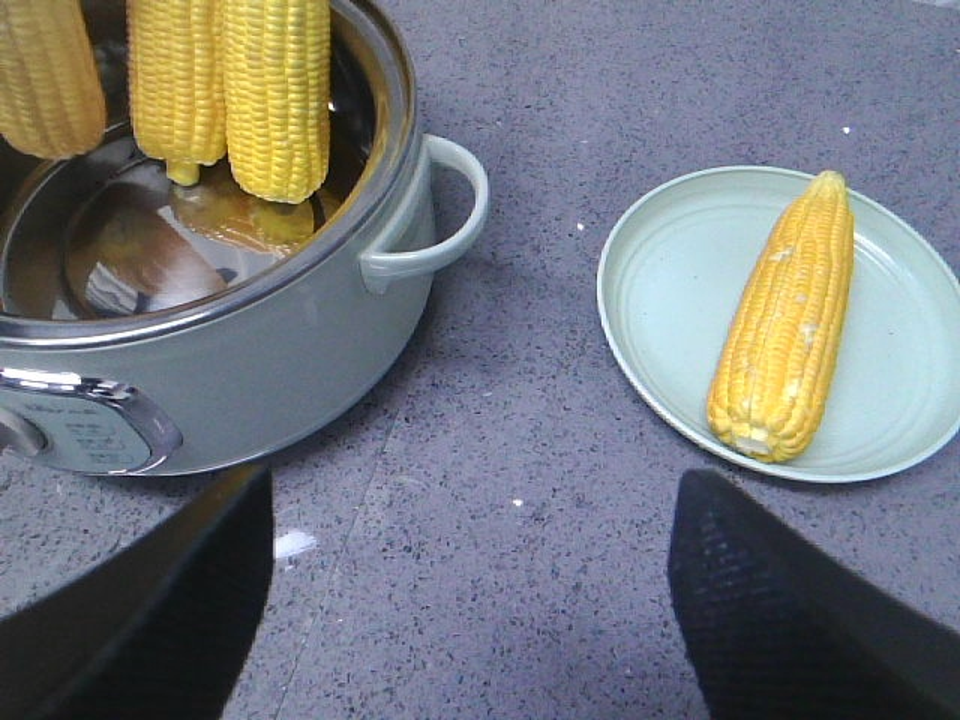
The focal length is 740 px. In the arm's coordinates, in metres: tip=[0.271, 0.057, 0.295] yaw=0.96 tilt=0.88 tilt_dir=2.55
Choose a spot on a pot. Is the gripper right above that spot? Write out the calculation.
Pot: pixel (195, 356)
Spot straight below the gripper: (474, 670)
Offset right in the image ≈ -0.102 m
Offset up in the image ≈ 0.091 m
Image right, in the arm's axes = (cos(yaw), sin(yaw)) = (cos(0.96), sin(0.96)) = (0.574, 0.819)
Image up, in the arm's axes = (-sin(yaw), cos(yaw)) = (-0.819, 0.574)
Move = offset right × image right + offset up × image up = -0.102 × (0.574, 0.819) + 0.091 × (-0.819, 0.574) = (-0.133, -0.031) m
Target = tip + move = (0.271, 0.057) + (-0.133, -0.031) = (0.138, 0.026) m
Distance to move = √((-0.133)² + (-0.031)²) = 0.137 m
Lined up (within 0.02 m)? 0.137 ≥ 0.02, so no
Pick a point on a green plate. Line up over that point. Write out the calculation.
Green plate: pixel (678, 258)
Spot straight below the gripper: (474, 670)
Offset right in the image ≈ 0.115 m
Offset up in the image ≈ 0.219 m
Image right, in the arm's axes = (cos(yaw), sin(yaw)) = (cos(0.96), sin(0.96)) = (0.574, 0.819)
Image up, in the arm's axes = (-sin(yaw), cos(yaw)) = (-0.819, 0.574)
Move = offset right × image right + offset up × image up = 0.115 × (0.574, 0.819) + 0.219 × (-0.819, 0.574) = (-0.113, 0.220) m
Target = tip + move = (0.271, 0.057) + (-0.113, 0.220) = (0.158, 0.277) m
Distance to move = √((-0.113)² + 0.220²) = 0.247 m
Lined up before the move (within 0.02 m)? 0.247 ≥ 0.02, so no
